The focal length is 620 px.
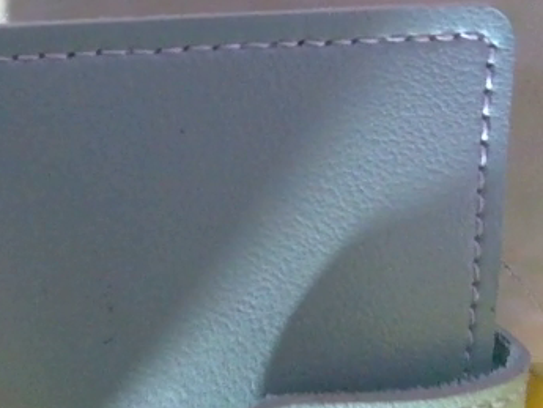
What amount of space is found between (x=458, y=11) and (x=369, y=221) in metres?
0.03

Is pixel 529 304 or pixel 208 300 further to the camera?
pixel 529 304

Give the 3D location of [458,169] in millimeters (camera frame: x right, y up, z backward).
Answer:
(21, 4, -70)

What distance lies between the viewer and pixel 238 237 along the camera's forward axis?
69 millimetres

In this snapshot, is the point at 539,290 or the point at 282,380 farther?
the point at 539,290

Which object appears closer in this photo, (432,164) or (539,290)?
(432,164)

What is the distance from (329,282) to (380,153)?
16 mm

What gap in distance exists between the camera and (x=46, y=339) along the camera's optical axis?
0.07m

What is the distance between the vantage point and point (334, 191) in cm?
6.9

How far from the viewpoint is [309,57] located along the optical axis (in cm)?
6.5

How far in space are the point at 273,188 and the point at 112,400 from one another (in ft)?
0.10

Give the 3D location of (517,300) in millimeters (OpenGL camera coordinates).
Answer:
(38, -15, -99)

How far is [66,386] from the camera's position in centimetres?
7.2

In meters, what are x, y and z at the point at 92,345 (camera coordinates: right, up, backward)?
(-0.021, -0.016, -0.070)

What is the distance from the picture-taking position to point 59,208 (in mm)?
66

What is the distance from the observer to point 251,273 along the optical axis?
2.75 inches

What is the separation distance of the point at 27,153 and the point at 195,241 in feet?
0.07

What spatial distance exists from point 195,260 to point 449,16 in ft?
0.12

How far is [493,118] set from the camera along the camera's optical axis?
6.9 centimetres

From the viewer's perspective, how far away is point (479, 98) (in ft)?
0.23
